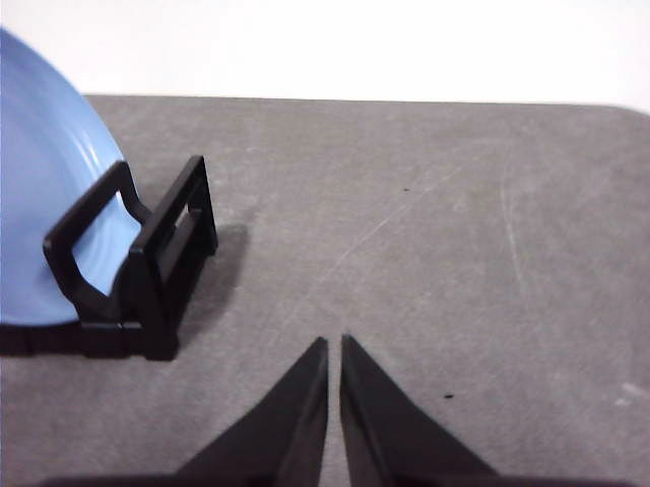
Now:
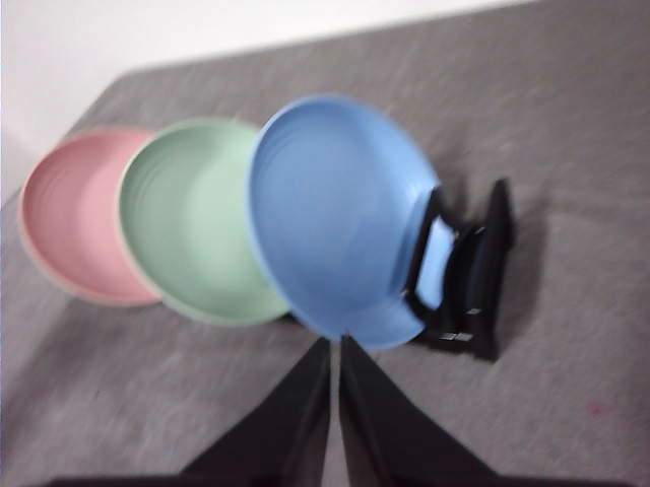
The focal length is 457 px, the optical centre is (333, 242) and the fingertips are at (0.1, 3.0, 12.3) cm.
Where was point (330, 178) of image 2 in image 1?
out of view
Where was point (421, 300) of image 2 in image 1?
[76, 272]
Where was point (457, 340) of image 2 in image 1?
[121, 329]
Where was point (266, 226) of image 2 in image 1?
out of view
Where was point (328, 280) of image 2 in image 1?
out of view
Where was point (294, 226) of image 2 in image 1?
out of view
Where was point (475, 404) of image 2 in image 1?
[137, 409]
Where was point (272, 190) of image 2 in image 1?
out of view
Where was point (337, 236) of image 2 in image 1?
out of view
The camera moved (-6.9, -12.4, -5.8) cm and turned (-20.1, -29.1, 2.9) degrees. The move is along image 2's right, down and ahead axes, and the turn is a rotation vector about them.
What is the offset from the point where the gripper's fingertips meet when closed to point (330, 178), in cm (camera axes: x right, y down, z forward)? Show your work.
In image 1: out of view, so can't triangulate
Estimated depth: about 37.6 cm
Right of the camera = (x - centre x) * depth / focal length = (330 - 333) * 37.6 / 457 = -0.2 cm
Down from the camera = (y - centre y) * depth / focal length = (178 - 242) * 37.6 / 457 = -5.3 cm
From the fingertips = (right, down, depth) - fingertips = (-0.2, -5.3, 37.6) - (0.1, 3.0, 12.3) = (-0.3, -8.3, 25.3) cm
Between the fingers? no
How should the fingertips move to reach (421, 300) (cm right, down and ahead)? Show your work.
In image 1: (76, 272)
Lens distortion: small
Without the rotation = (76, 272) rotated by (20.1, 29.1, -2.9) degrees = (327, 118)
Shift in y = 118 - 300 = -182 px
Pixels from centre = 118 - 242 = -124 px
Depth = (focal length * move down - pixels from centre * move ahead) / shift = (457 * (-12.4) - (-124) * (-5.8)) / (-182) = (-5666.8 - 719.2) / (-182) = -6386 / (-182) = 35.1 cm
Right of the camera = (x - centre x) * depth / focal length = (421 - 333) * 35.1 / 457 = 6.8 cm
Down from the camera = (y - centre y) * depth / focal length = (300 - 242) * 35.1 / 457 = 4.5 cm
From the fingertips = (right, down, depth) - fingertips = (6.8, 4.5, 35.1) - (0.1, 3.0, 12.3) = (6.7, 1.5, 22.8) cm
Between the fingers? no
